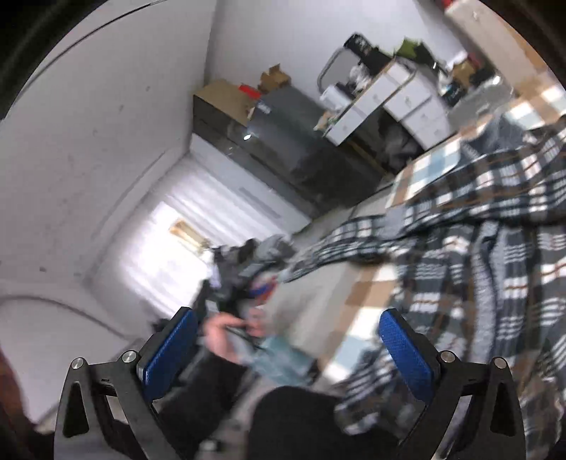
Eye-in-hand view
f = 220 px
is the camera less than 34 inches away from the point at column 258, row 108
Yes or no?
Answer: No.
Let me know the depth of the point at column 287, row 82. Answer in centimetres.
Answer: 169.3 centimetres.
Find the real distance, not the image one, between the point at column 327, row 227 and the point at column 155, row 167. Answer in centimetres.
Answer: 231.7 centimetres.
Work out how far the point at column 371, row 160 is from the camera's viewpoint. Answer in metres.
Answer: 1.685 metres.
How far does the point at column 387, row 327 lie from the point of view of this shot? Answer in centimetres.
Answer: 9.9 centimetres.
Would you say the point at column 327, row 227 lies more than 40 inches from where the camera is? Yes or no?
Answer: Yes.
